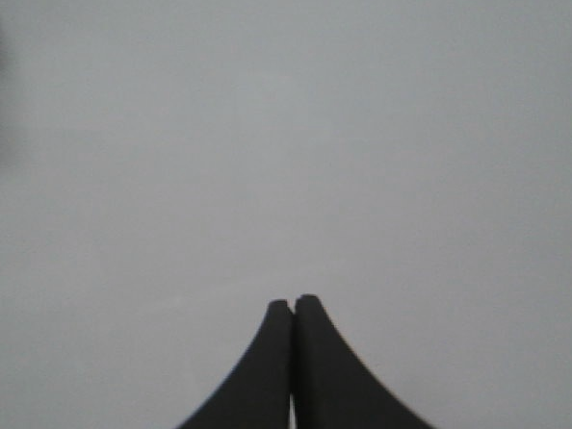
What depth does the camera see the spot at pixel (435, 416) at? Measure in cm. about 29.8 cm
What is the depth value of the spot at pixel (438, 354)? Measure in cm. about 30.7 cm
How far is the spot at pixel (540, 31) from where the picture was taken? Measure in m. about 0.392 m
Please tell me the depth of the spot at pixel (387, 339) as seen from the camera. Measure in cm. about 31.0 cm
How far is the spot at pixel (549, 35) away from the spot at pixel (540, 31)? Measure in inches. about 0.3 in
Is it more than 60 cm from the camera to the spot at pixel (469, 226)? no
